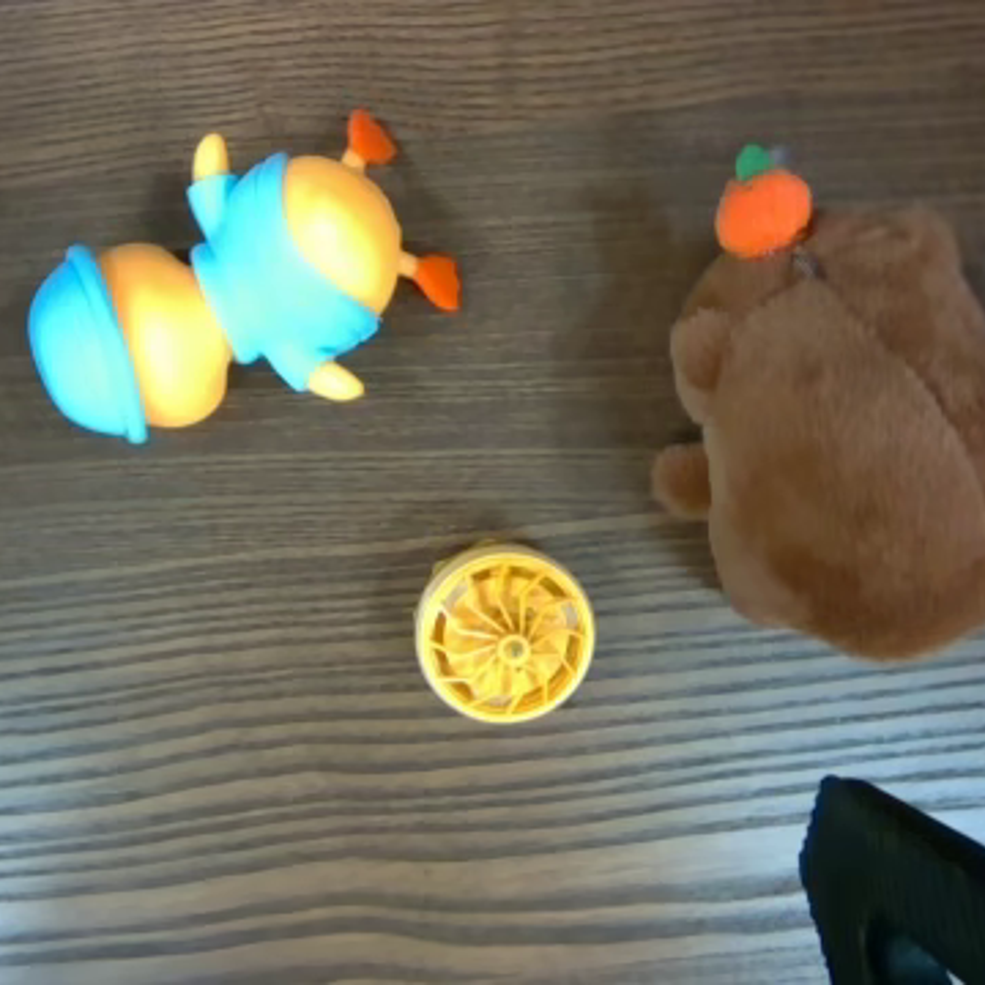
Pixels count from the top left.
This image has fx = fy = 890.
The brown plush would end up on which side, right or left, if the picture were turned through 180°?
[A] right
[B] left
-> B
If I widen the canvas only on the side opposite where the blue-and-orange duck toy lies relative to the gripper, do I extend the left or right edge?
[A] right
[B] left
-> A
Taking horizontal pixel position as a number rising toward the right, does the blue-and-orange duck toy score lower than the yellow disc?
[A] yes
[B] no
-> A
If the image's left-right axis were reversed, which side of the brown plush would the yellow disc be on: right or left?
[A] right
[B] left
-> A
